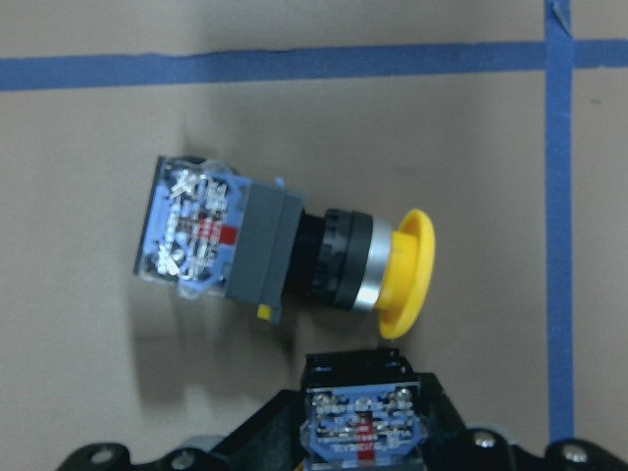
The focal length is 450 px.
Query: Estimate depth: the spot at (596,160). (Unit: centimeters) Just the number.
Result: 16.3
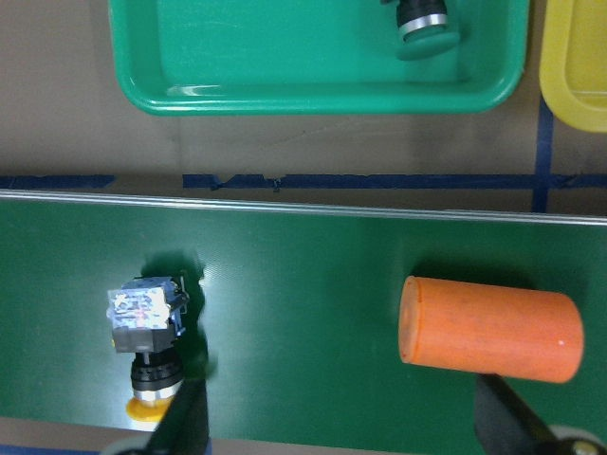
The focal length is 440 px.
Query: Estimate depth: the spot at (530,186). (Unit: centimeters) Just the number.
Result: 29.8
